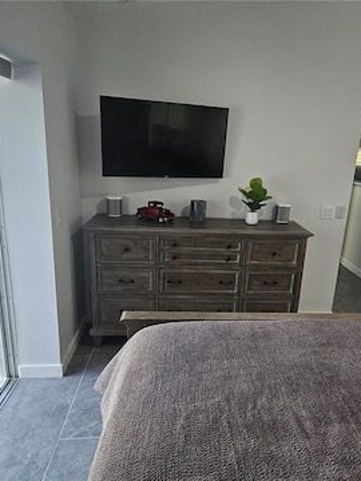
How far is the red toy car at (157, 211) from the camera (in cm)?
267.0
